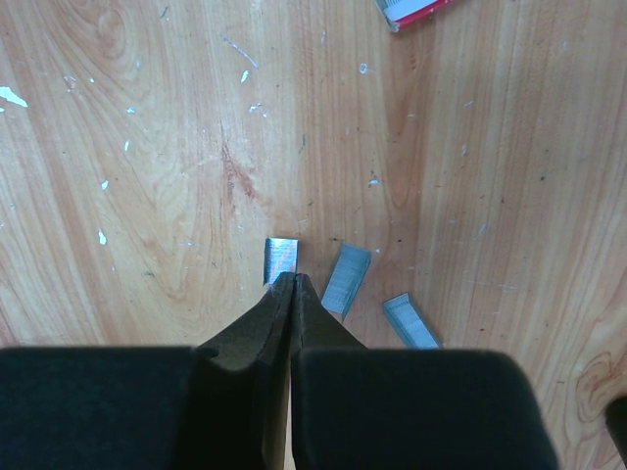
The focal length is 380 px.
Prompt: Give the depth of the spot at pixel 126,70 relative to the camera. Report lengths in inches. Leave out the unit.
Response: 5.2

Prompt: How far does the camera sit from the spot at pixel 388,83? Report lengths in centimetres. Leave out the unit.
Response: 12.6

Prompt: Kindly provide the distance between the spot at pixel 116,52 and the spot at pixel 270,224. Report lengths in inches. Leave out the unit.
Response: 3.2

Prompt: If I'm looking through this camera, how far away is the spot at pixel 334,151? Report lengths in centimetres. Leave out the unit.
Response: 13.9

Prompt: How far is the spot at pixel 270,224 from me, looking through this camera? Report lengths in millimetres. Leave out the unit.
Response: 155

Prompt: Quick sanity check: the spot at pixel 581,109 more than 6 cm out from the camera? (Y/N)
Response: Y

